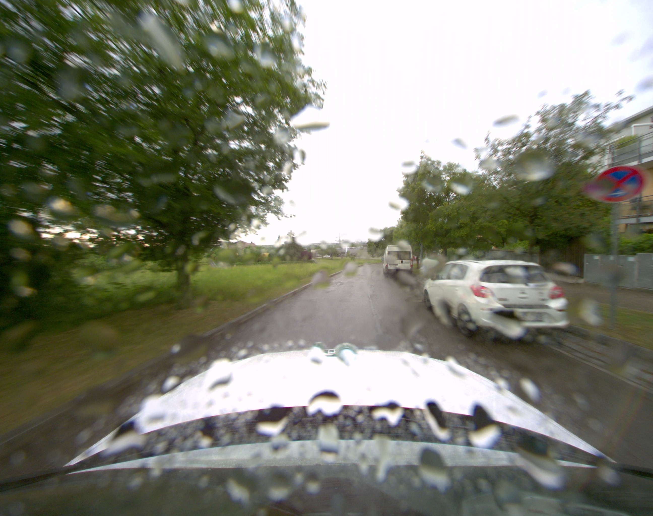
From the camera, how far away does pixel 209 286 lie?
923 cm

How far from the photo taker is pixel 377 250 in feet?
206

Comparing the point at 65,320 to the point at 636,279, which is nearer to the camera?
the point at 65,320

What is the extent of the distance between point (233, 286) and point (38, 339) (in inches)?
215

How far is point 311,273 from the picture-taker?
63.1 ft

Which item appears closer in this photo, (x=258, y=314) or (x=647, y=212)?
(x=258, y=314)

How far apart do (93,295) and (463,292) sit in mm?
9803

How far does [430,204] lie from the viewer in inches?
530

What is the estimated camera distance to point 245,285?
9.78m

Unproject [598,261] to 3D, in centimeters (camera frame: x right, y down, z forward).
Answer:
(1118, 20, 1020)

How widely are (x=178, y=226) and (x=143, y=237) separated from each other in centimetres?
98

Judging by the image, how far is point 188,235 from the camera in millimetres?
6201

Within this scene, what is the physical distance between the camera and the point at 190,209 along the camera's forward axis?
5918mm

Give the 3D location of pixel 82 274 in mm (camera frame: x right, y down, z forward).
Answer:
(-7850, 563, 7719)

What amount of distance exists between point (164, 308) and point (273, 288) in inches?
198

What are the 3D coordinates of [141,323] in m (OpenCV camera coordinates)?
(-4.10, 1.43, 5.29)

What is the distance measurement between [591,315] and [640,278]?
685 cm

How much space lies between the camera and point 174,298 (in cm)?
751

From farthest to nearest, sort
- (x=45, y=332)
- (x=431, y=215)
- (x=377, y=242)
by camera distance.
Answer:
1. (x=377, y=242)
2. (x=431, y=215)
3. (x=45, y=332)

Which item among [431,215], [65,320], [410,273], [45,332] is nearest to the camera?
[45,332]

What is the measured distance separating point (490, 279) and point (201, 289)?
8995 mm

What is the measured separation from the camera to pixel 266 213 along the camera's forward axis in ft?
31.4

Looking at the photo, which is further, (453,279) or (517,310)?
(453,279)
